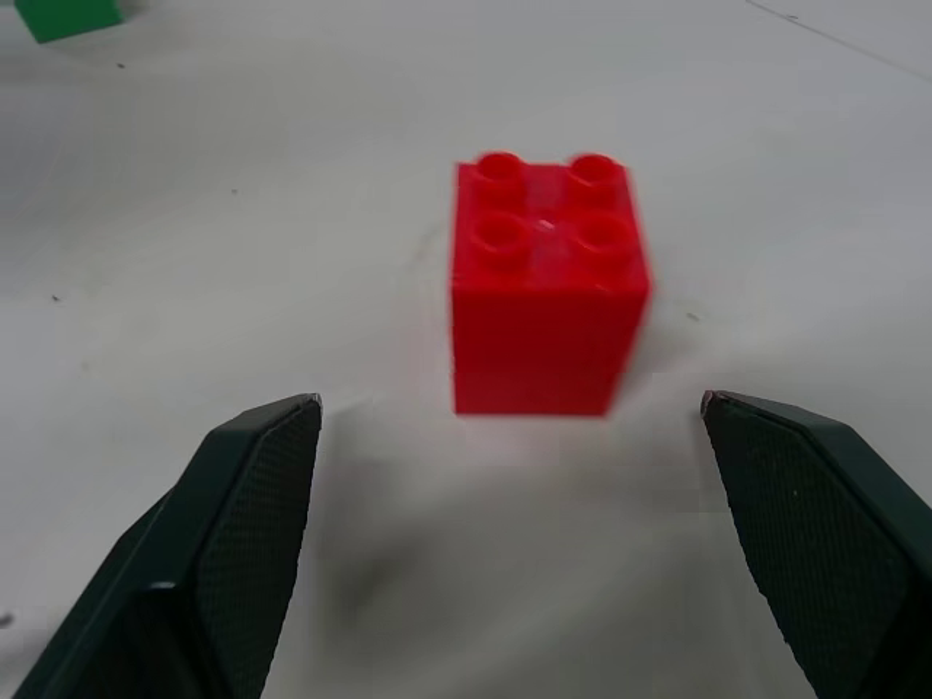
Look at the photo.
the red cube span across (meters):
0.028
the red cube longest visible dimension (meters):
0.043
